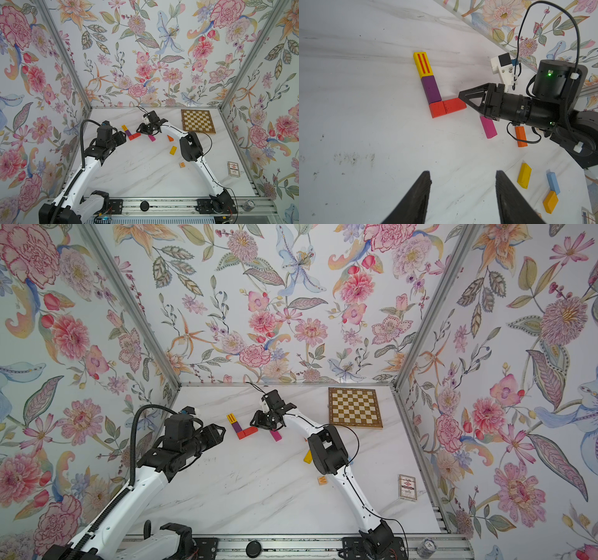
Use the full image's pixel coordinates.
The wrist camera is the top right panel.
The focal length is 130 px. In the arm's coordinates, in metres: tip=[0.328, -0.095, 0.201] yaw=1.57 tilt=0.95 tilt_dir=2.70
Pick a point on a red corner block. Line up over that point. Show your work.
Red corner block: at (438, 109)
Spot straight below the gripper: (412, 165)
Gap right in the picture: about 0.038 m
Gap up in the picture: about 0.106 m
Picture right, in the arm's axes = (cos(yaw), sin(yaw)) = (cos(1.57), sin(1.57)) = (0.001, 1.000)
Picture up, in the arm's axes = (-sin(yaw), cos(yaw)) = (-1.000, 0.001)
Move = gap right * picture right + gap up * picture up = 0.038 * (0.001, 1.000) + 0.106 * (-1.000, 0.001) = (-0.106, 0.038) m
Goal = tip + move = (0.328, -0.095) + (-0.106, 0.038) = (0.222, -0.057) m
Length of the move = sqrt((-0.106)^2 + 0.038^2) = 0.113 m
Lined up already (within 0.02 m)? 0.113 >= 0.02, so no
